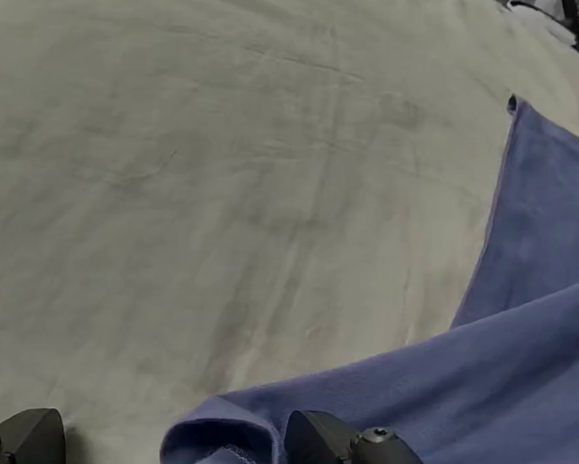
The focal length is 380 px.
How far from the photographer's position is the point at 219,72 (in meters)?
0.22

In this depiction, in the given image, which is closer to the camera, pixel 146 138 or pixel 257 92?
pixel 146 138

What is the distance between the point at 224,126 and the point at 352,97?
0.295 ft

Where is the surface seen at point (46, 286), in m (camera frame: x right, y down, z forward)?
(-0.082, 0.019, 0.111)

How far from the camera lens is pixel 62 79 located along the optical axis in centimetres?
18.4

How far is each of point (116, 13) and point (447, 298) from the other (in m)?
0.30

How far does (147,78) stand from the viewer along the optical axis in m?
0.20

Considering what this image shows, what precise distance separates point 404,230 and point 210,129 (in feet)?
0.34

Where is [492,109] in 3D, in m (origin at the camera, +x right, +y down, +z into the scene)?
(0.171, -0.096, 0.283)

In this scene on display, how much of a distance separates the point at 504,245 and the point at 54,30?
1.061 feet

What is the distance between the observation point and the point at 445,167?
0.21 m

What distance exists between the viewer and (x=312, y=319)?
13.2 cm

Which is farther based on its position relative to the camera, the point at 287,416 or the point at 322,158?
the point at 322,158

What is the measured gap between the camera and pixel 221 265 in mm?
135

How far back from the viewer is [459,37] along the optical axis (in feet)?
1.29

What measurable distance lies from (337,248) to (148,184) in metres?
0.08

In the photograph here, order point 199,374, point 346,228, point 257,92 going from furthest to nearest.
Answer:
point 257,92 > point 346,228 > point 199,374

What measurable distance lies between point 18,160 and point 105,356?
0.345 ft

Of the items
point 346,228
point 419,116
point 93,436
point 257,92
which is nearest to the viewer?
point 93,436

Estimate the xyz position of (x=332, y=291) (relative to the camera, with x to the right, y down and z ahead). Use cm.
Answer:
(1.6, 2.1, 14.1)

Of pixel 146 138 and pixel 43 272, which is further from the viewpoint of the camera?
pixel 146 138

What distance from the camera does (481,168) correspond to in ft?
0.73

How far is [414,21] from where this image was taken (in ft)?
1.25
